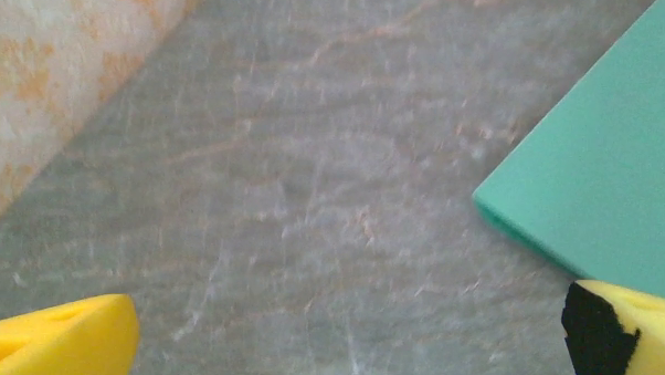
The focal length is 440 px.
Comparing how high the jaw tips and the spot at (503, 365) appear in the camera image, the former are higher.
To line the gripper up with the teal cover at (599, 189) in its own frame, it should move 13.6 centimeters to the right and 5.3 centimeters down.
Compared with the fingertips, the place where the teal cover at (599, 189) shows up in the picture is higher.
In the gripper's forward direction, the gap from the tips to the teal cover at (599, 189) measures 13.3 centimeters.
